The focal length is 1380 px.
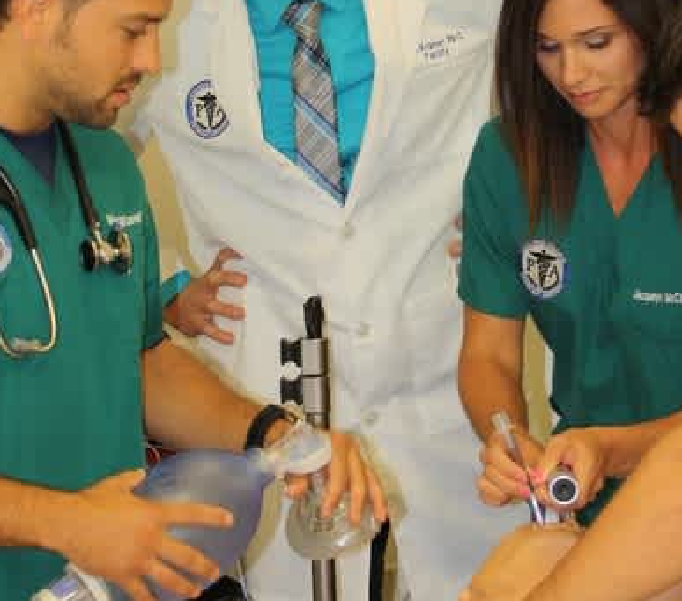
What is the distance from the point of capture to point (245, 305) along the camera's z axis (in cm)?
244

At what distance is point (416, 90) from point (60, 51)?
2.65ft

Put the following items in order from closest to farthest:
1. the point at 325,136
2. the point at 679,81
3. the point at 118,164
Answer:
1. the point at 679,81
2. the point at 118,164
3. the point at 325,136

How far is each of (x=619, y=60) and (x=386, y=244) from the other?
0.60 m

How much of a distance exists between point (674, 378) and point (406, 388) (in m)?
0.54

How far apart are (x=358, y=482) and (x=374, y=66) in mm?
852

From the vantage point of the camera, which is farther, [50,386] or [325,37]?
[325,37]

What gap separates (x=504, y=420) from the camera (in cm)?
192

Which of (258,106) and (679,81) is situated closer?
(679,81)

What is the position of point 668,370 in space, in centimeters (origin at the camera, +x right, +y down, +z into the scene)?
(48, 10, 201)

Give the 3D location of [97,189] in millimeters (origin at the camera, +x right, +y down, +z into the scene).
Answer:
(-326, -149, 1883)

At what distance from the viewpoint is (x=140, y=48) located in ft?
5.84

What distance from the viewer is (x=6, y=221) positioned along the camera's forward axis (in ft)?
5.53

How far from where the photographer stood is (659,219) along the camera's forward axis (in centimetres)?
199

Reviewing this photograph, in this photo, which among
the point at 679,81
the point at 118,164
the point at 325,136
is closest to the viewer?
the point at 679,81

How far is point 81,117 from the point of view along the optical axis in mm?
1756

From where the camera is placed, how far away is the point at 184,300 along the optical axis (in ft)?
8.11

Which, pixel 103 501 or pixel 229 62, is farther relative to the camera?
pixel 229 62

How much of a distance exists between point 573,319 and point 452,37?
0.60 m

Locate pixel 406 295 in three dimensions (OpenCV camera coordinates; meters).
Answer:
(0.11, -0.01, 2.39)

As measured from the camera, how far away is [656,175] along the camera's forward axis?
200cm

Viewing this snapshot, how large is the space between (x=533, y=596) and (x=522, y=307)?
713 mm

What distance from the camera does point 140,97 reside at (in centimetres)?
248
